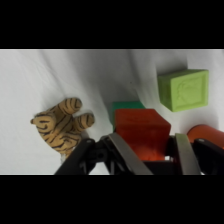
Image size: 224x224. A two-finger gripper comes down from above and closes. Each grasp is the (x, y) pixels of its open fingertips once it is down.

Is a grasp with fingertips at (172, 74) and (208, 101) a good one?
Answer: No

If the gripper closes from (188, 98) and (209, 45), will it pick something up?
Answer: No

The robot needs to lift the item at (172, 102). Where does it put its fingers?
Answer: [[174, 64], [177, 112]]

